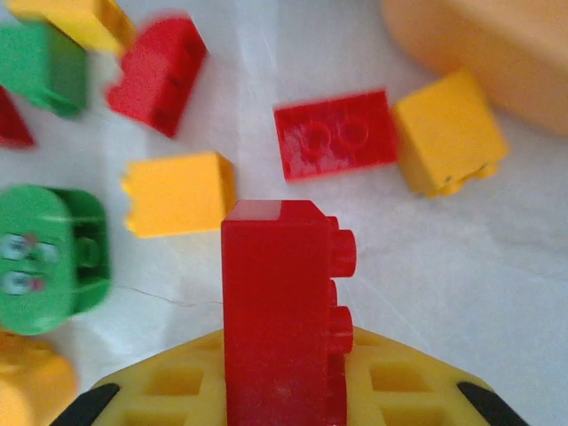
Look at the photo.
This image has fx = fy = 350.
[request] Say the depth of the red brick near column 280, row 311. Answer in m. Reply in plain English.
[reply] About 0.062 m from the camera.
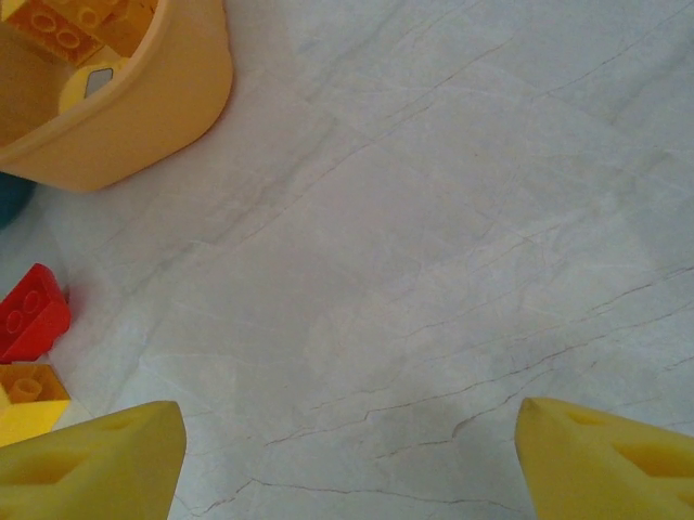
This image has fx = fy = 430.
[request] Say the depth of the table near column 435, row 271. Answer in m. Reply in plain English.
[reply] About 0.176 m from the camera.
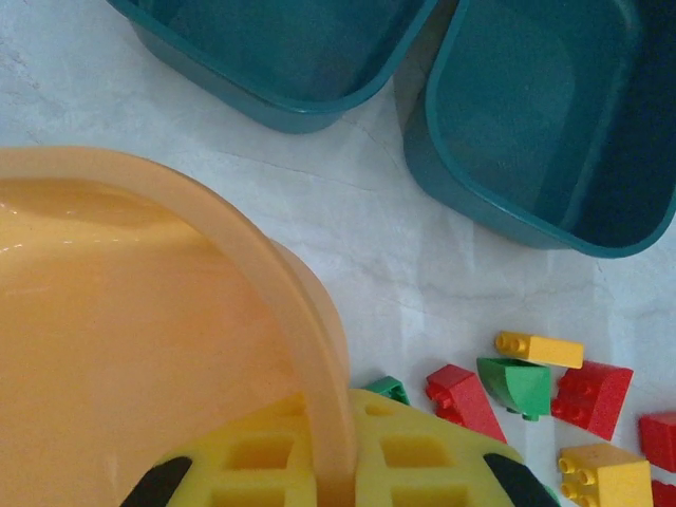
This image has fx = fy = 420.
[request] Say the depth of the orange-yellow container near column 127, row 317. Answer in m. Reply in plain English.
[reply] About 0.116 m from the camera.
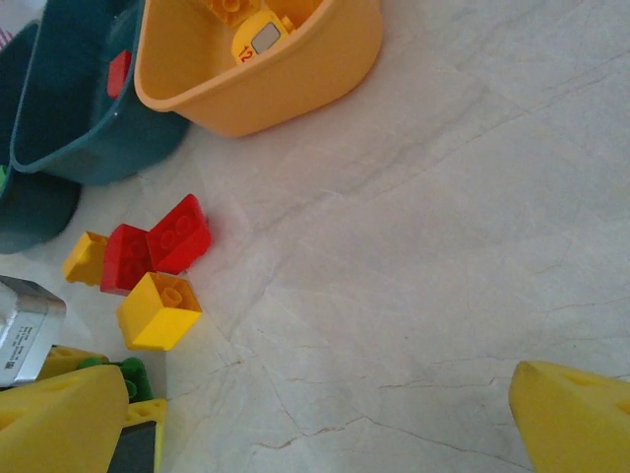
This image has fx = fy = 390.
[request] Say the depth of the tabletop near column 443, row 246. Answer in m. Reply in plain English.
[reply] About 0.184 m from the camera.
